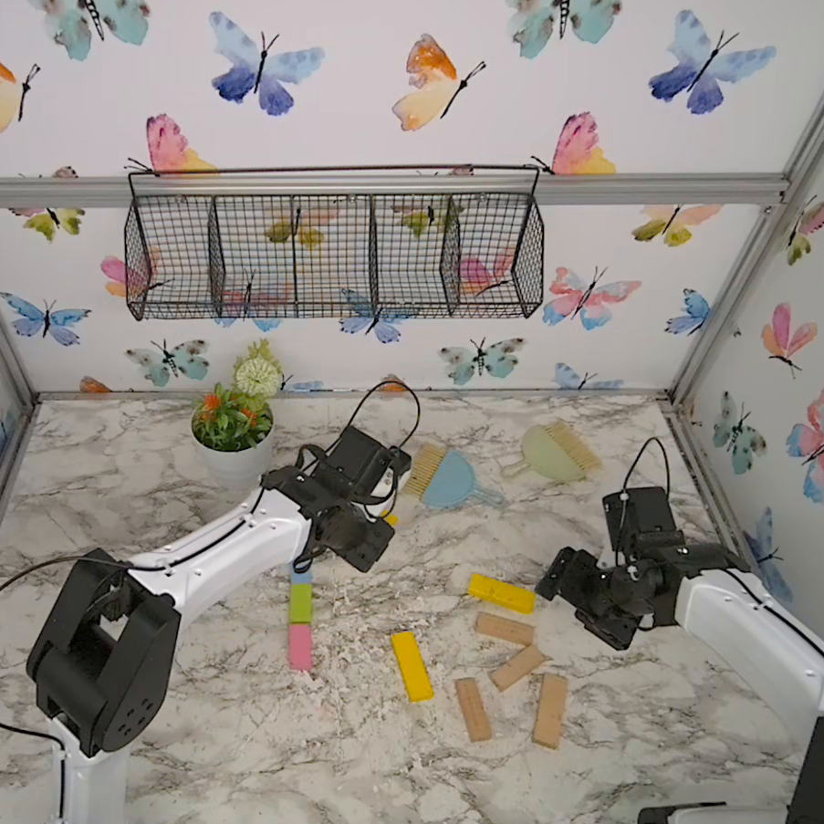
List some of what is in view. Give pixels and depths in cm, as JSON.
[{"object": "white pot with plant", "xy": [232, 422], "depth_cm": 97.2}]
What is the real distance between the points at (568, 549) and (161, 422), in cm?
70.7
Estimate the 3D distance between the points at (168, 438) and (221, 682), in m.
0.448
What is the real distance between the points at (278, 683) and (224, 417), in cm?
36.5
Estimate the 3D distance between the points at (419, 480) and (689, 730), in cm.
49.6
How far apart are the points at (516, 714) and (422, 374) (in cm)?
61.5
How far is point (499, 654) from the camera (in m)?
0.929
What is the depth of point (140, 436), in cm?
118.0
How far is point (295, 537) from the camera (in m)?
0.630
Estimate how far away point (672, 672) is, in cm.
91.0
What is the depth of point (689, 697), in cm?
89.1
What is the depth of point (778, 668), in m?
0.504
